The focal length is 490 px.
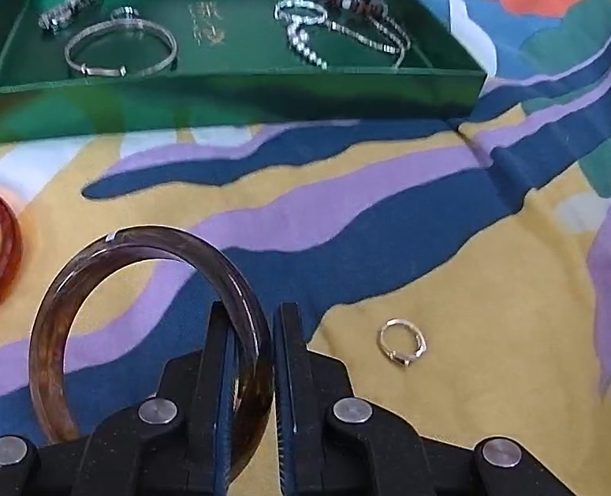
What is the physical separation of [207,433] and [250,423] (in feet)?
0.103

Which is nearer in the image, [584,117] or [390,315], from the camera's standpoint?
[390,315]

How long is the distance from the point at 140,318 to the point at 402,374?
101 millimetres

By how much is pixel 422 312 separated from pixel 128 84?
6.59 inches

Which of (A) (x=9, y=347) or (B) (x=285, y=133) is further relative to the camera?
(B) (x=285, y=133)

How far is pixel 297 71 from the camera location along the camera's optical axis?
230 mm

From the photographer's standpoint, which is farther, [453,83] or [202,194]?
[453,83]

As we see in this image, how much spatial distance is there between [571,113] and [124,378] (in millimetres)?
315

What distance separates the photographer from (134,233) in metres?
0.126

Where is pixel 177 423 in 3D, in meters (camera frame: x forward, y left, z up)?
(0.075, 0.020, -0.030)

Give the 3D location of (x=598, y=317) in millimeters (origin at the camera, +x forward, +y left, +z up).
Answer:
(204, -142, -37)

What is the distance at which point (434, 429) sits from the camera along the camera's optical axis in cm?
16.7

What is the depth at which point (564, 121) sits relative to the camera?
28.8 centimetres

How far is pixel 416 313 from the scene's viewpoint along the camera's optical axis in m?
0.198

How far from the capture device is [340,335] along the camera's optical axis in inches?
7.30

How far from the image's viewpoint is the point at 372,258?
8.30 inches

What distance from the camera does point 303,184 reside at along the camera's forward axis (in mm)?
227

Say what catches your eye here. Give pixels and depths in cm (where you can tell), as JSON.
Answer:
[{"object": "dark brown bangle", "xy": [156, 237]}, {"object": "small silver ring", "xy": [401, 344]}, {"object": "green tray", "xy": [220, 113], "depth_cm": 23.6}]
